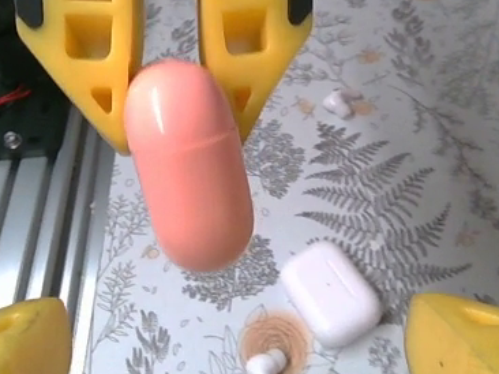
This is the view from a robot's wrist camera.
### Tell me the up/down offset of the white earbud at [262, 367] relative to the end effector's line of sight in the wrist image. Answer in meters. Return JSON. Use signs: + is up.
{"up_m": -0.174}

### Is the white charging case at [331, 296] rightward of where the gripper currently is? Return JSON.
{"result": true}

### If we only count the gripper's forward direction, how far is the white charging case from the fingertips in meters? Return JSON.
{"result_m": 0.165}

